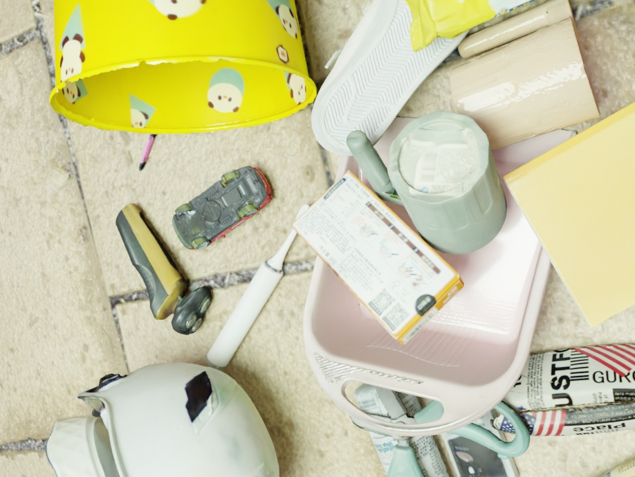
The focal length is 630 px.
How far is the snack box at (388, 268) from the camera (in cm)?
55.7
